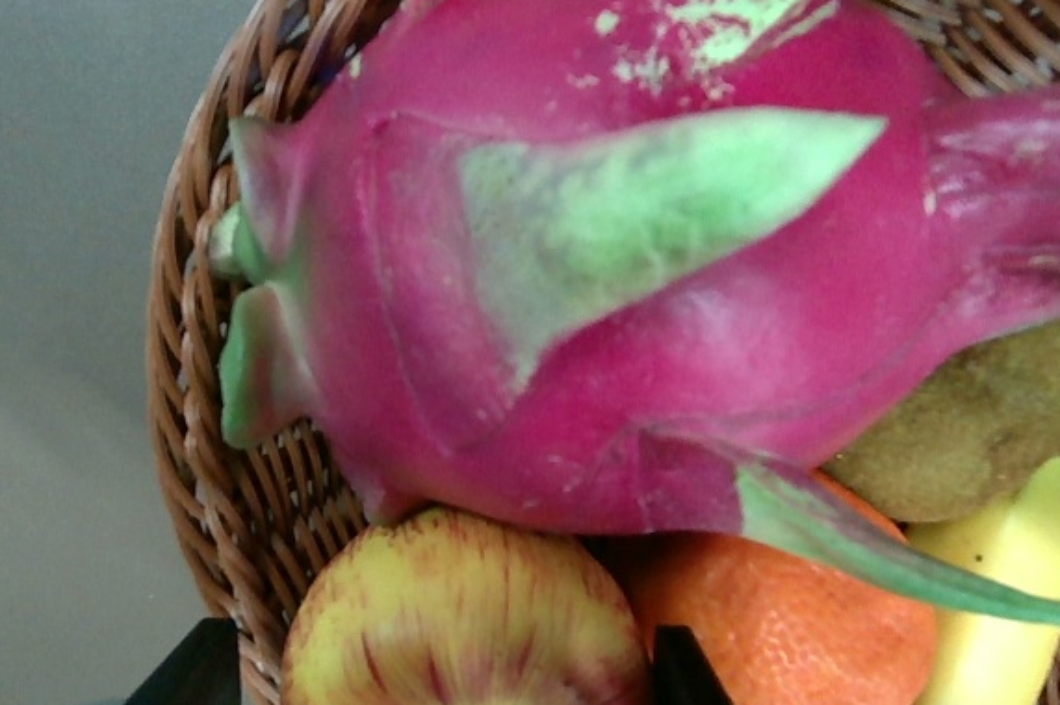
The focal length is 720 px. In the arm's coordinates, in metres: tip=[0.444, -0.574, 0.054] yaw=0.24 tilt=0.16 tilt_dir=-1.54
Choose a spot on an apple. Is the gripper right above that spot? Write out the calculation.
Apple: pixel (468, 689)
Where the gripper would land: (447, 667)
Error right in the picture ≈ 0.008 m
Error up in the picture ≈ 0.025 m, ignoring height (the point only appears below the landing spot because of the viewpoint)
Picture right, in the arm's axes = (cos(yaw), sin(yaw)) = (cos(0.24), sin(0.24)) = (0.971, 0.238)
Picture up, in the arm's axes = (-sin(yaw), cos(yaw)) = (-0.238, 0.971)
Move = error right × picture right + error up × picture up = 0.008 × (0.971, 0.238) + 0.025 × (-0.238, 0.971) = (0.002, 0.026) m
New position = tip + move = (0.444, -0.574) + (0.002, 0.026) = (0.446, -0.548) m
Distance to move = √(0.002² + 0.026²) = 0.026 m
Lined up (within 0.02 m)? 0.026 ≥ 0.02, so no
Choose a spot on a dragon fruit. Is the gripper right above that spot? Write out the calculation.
Dragon fruit: pixel (617, 238)
Where the gripper would land: (447, 667)
Error right in the picture ≈ 0.027 m
Error up in the picture ≈ 0.097 m
Picture right, in the arm's axes = (cos(yaw), sin(yaw)) = (cos(0.24), sin(0.24)) = (0.971, 0.238)
Picture up, in the arm's axes = (-sin(yaw), cos(yaw)) = (-0.238, 0.971)
Move = error right × picture right + error up × picture up = 0.027 × (0.971, 0.238) + 0.097 × (-0.238, 0.971) = (0.003, 0.101) m
New position = tip + move = (0.444, -0.574) + (0.003, 0.101) = (0.447, -0.473) m
Distance to move = √(0.003² + 0.101²) = 0.101 m
Lined up (within 0.02 m)? 0.101 ≥ 0.02, so no
